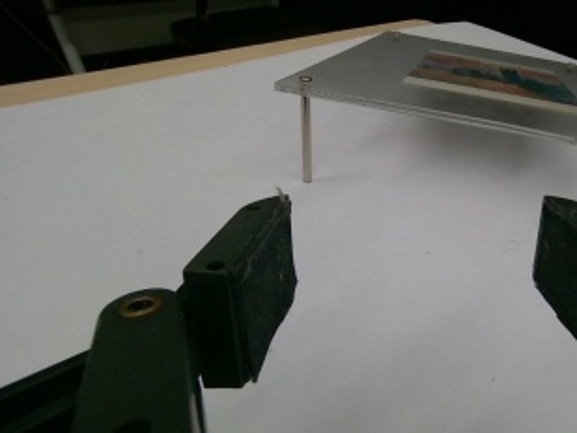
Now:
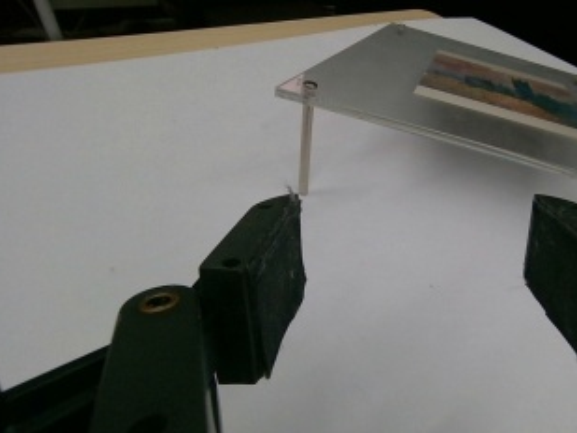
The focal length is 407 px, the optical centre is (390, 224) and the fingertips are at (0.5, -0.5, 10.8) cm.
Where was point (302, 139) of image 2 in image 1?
[302, 130]
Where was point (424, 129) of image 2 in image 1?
[415, 109]
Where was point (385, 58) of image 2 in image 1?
[379, 58]
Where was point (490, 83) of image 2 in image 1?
[478, 72]
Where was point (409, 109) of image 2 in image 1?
[400, 94]
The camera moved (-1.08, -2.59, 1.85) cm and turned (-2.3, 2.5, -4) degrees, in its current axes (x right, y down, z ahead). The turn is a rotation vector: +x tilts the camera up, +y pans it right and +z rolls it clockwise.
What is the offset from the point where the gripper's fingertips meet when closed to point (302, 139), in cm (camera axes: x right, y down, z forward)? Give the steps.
Same point in image 1: (302, 130)
Lens distortion: small
Corrected for the turn = (302, 130) rotated by (2.3, -2.5, 4) degrees = (290, 105)
Shift in y = 105 − 139 = -34 px
Pixels from centre = 105 − 224 = -119 px
Depth = (focal length × move down − pixels from centre × move ahead) / shift = (407 × (-2.59) − (-119) × 1.85) / (-34) = (-1054.13 − (-220.15)) / (-34) = -833.98 / (-34) = 24.5 cm
Right of the camera = (x − centre x) × depth / focal length = (302 − 390) × 24.5 / 407 = -5.3 cm
Down from the camera = (y − centre y) × depth / focal length = (139 − 224) × 24.5 / 407 = -5.1 cm
From the fingertips = (right, down, depth) − fingertips = (-5.3, -5.1, 24.5) − (0.5, -0.5, 10.8) = (-5.8, -4.6, 13.7) cm
If I closed now, would that point be between the fingertips? no
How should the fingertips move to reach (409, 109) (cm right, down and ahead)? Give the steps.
Same point in image 1: (400, 94)
Lens distortion: small
Corrected for the turn = (400, 94) rotated by (2.3, -2.5, 4) degrees = (392, 76)
Shift in y = 76 − 109 = -33 px
Pixels from centre = 76 − 224 = -148 px
Depth = (focal length × move down − pixels from centre × move ahead) / shift = (407 × (-2.59) − (-148) × 1.85) / (-33) = (-1054.13 − (-273.8)) / (-33) = -780.33 / (-33) = 23.6 cm
Right of the camera = (x − centre x) × depth / focal length = (409 − 390) × 23.6 / 407 = 1.1 cm
Down from the camera = (y − centre y) × depth / focal length = (109 − 224) × 23.6 / 407 = -6.7 cm
From the fingertips = (right, down, depth) − fingertips = (1.1, -6.7, 23.6) − (0.5, -0.5, 10.8) = (0.6, -6.2, 12.8) cm
If I closed now, would that point be between the fingertips? no
